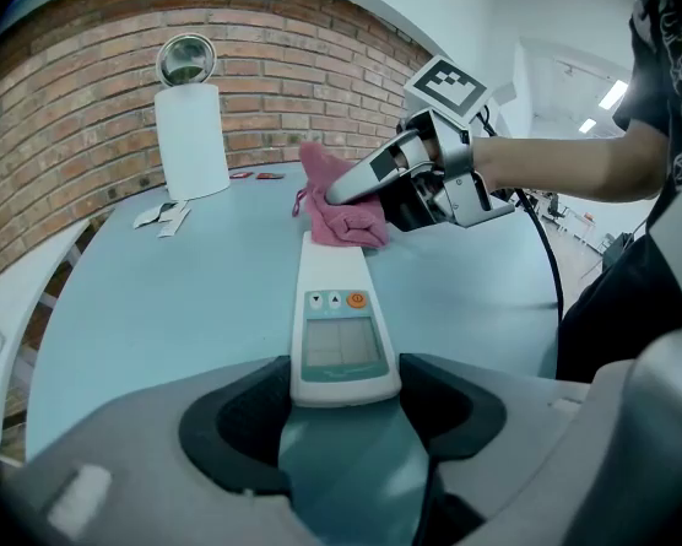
Operator: how much deeper in the frame is pixel (252, 171) than pixel (247, 199)
Use a full sentence.
Robot: Relative to the camera, pixel (252, 171) is deeper than pixel (247, 199) by 17.9 cm.
Operator: Camera-to-white remote control at (339, 325) range? Use a full sentence.
Robot: The camera's distance to the white remote control at (339, 325) comes out to 10.4 cm.
Operator: i need the depth for pixel (357, 339)
Tell me briefly.
Robot: Pixel (357, 339) sits 9.9 cm from the camera.
Operator: Pixel (199, 326) or pixel (448, 239), which one's closer? Use a full sentence.
Robot: When pixel (448, 239) and pixel (199, 326) are compared by distance to the camera, the closer is pixel (199, 326).
Operator: From the camera, how far is pixel (369, 195)? Tell me briefly.
Robot: The image puts pixel (369, 195) at a depth of 18.1 cm.
Operator: Depth estimate for pixel (474, 113), please. Tell me briefly.
Robot: The distance from the camera to pixel (474, 113) is 10.2 cm.
